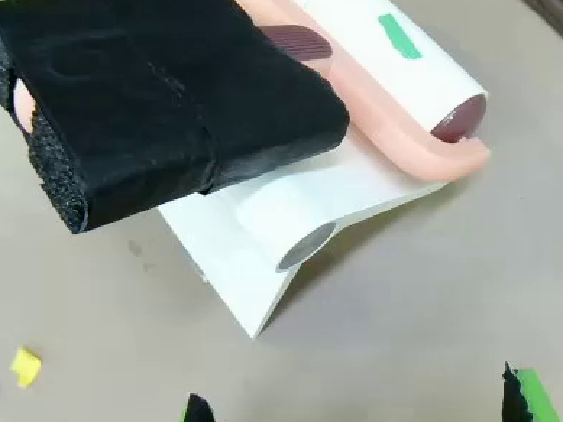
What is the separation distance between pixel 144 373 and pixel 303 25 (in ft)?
0.60

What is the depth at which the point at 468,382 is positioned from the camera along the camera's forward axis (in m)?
0.21

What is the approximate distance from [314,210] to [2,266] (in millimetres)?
230

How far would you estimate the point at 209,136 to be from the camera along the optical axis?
0.423 feet

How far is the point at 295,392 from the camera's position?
0.767ft

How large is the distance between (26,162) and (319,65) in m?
0.21

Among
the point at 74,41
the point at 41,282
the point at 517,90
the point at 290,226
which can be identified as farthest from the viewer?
the point at 41,282

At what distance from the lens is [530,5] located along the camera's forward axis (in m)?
0.24

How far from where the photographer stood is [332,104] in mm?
157

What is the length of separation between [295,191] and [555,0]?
18.6 cm

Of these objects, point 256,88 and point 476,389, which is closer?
point 256,88

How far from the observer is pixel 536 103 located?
0.763 ft

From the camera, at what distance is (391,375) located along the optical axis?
0.736ft

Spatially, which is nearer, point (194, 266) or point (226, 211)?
point (226, 211)

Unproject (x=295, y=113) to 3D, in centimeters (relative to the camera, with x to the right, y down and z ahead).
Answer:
(0.4, -2.8, 14.8)

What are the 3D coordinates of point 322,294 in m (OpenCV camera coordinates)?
(0.018, 0.039, 0.240)

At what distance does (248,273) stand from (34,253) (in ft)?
0.48

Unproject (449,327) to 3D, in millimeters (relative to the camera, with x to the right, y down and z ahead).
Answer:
(75, 52, 222)

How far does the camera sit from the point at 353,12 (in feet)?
0.64

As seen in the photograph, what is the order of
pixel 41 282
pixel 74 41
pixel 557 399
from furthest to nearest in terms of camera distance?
pixel 41 282, pixel 557 399, pixel 74 41

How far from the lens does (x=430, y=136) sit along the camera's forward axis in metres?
0.18

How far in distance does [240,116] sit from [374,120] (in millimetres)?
59

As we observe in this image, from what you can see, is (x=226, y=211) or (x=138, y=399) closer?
(x=226, y=211)
